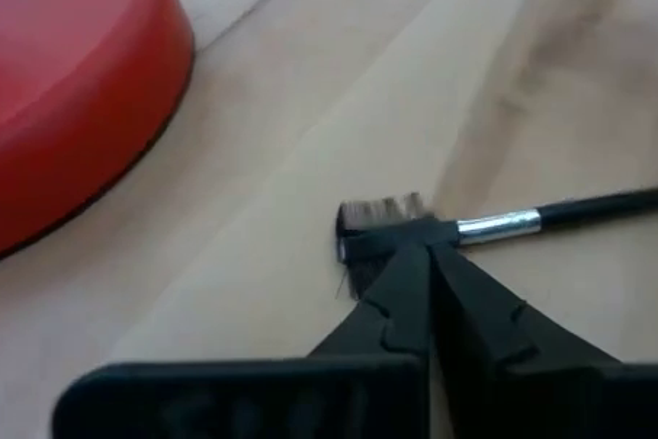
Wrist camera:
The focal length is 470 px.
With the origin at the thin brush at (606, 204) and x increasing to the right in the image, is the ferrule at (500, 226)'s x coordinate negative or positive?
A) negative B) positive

A)

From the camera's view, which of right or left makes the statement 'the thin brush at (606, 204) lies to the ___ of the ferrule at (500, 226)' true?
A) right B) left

A)

